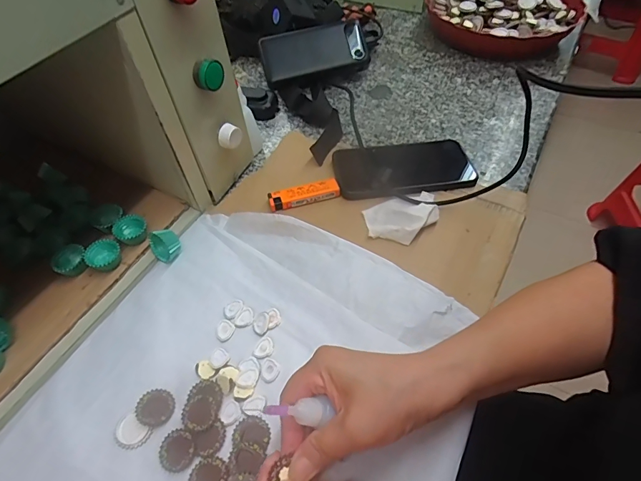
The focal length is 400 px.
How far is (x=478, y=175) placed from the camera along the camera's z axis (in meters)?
0.476

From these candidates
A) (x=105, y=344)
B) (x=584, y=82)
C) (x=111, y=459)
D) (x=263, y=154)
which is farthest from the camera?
(x=584, y=82)

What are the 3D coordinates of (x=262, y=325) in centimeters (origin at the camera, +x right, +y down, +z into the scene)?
(-5.2, 7.6, 36.0)

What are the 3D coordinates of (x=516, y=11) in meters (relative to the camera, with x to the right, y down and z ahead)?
(0.308, -0.360, 0.630)

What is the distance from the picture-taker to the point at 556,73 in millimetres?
613

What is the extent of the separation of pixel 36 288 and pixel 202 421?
0.213 metres

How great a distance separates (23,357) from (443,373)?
0.349 meters

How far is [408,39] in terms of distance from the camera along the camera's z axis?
0.694 m

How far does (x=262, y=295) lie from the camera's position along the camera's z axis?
37.9 cm

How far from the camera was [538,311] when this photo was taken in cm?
28.9

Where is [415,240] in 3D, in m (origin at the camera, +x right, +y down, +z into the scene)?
(0.098, 0.000, 0.413)

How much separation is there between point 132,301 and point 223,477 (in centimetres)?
18.5

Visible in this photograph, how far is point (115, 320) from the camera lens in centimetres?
37.5

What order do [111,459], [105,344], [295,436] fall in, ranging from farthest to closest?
1. [105,344]
2. [111,459]
3. [295,436]

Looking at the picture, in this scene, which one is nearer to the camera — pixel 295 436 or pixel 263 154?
pixel 295 436

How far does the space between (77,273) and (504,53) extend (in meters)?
0.647

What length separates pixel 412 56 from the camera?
2.149ft

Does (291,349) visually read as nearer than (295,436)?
No

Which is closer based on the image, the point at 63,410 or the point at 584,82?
the point at 63,410

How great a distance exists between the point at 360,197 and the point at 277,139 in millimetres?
160

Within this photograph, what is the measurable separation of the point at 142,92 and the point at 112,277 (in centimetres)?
18.0

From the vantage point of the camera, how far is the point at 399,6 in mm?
764

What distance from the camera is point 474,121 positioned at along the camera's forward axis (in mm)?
545
